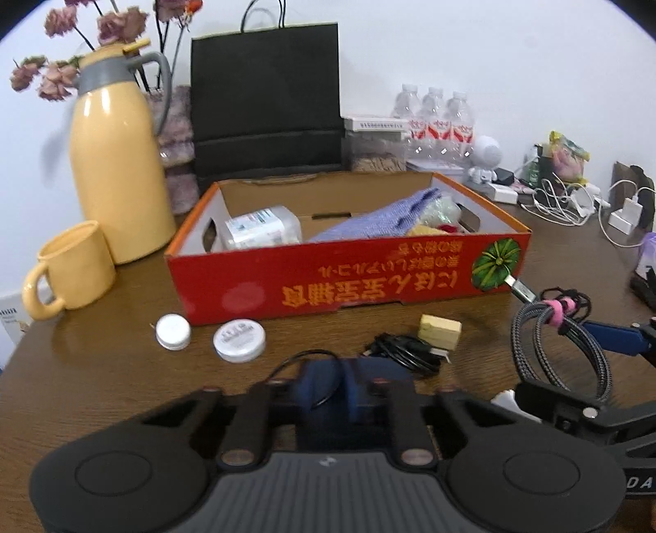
> the depth at pixel (115, 217)? (in cm) No need to be exact.
31cm
> the depth at pixel (284, 353)? (in cm) No need to be exact.
22cm
> the depth at pixel (388, 203)? (in cm) No need to be exact.
44cm
> the depth at pixel (361, 37)? (in cm) No need to be exact.
44cm
> the depth at pixel (384, 312)? (in cm) No need to be exact.
26cm
> the depth at pixel (438, 137)? (in cm) No need to be exact.
54cm
> distance camera pixel (421, 144)
(in cm) No need to be exact.
55cm
